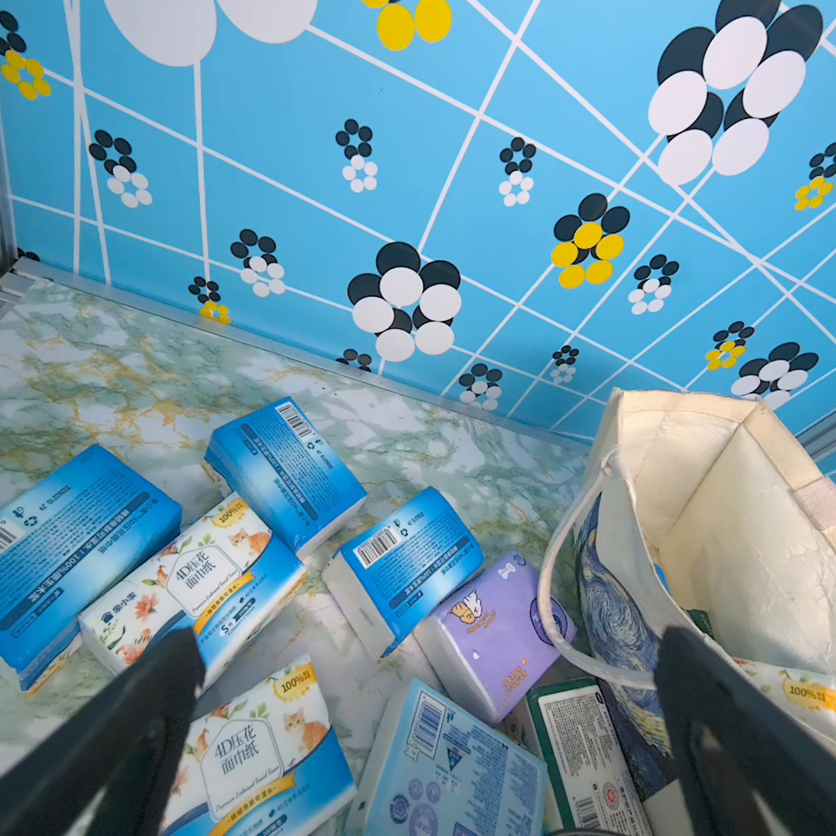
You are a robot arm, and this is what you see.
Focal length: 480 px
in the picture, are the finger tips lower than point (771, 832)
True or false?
False.

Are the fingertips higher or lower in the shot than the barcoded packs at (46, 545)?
Lower.

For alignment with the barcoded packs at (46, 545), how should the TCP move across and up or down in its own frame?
25.8cm to the left and 15.5cm down.

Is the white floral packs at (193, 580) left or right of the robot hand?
Left.

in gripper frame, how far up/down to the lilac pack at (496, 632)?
31.2cm down.

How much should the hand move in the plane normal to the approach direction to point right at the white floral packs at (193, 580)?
16.9cm to the left and 19.7cm down.

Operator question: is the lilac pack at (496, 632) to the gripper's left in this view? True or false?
False.

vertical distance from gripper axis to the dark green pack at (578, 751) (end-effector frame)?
37.6cm down.

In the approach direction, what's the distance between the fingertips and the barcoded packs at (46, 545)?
18.5cm.

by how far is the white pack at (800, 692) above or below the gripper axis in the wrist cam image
28.3cm down.

